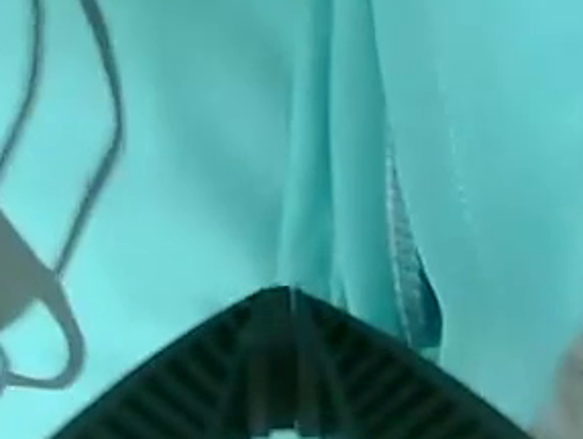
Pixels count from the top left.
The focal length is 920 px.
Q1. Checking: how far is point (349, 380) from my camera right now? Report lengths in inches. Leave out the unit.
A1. 4.5

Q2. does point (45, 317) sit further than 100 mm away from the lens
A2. yes

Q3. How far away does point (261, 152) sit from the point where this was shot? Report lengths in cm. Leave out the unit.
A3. 18.0

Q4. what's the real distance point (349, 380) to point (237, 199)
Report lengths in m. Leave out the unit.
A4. 0.075

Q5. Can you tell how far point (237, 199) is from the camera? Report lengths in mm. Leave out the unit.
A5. 184

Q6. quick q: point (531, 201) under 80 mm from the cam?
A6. no

